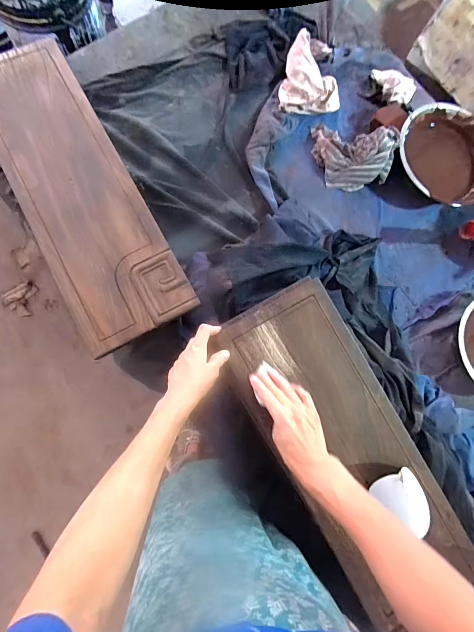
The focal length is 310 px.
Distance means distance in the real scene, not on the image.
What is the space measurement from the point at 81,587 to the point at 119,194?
599mm

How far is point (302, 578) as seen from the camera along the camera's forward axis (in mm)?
429

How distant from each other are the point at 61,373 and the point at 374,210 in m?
1.20

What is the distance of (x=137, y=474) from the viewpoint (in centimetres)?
34.1

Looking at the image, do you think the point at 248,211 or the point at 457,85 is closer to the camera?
the point at 248,211

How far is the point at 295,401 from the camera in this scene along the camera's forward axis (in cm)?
48.4

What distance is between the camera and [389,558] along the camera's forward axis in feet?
1.09

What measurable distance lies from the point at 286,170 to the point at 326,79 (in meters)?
0.23

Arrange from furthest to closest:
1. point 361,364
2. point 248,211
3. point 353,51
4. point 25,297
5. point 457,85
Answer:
point 457,85
point 25,297
point 353,51
point 248,211
point 361,364

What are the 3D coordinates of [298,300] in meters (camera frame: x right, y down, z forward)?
(0.108, -0.028, 0.542)

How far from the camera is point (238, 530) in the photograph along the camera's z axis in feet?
1.66

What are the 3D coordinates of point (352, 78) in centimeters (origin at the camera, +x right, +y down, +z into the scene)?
(30.4, -62.6, 79.2)

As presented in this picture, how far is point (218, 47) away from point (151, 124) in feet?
0.90

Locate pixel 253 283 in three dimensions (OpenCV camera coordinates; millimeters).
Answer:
(32, -63, 594)

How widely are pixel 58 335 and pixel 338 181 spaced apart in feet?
3.67

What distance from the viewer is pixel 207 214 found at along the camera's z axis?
2.230ft

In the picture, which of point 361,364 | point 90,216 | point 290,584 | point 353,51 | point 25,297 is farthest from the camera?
point 25,297

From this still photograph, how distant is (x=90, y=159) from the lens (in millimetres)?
631

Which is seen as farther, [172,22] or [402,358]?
[172,22]

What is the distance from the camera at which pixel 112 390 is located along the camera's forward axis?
1195 millimetres

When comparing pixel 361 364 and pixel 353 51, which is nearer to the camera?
pixel 361 364

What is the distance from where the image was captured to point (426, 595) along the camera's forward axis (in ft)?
0.98

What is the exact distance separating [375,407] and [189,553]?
377 millimetres
